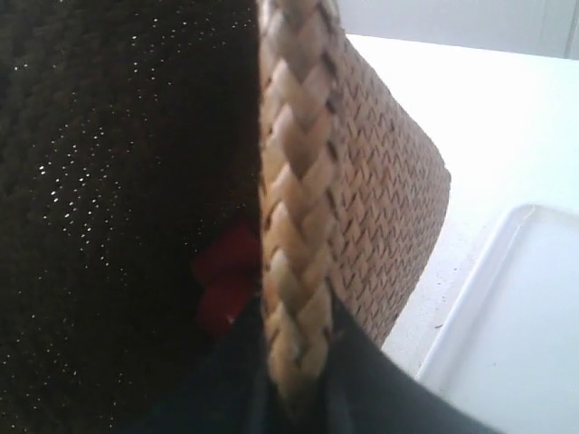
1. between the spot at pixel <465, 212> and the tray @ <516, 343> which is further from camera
spot at pixel <465, 212>
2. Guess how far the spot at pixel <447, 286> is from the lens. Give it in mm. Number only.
437
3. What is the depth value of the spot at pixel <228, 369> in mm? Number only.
75
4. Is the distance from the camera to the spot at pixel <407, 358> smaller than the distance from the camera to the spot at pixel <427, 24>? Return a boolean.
true
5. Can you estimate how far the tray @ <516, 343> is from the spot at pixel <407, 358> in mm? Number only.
93
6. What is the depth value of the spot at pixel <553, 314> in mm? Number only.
400
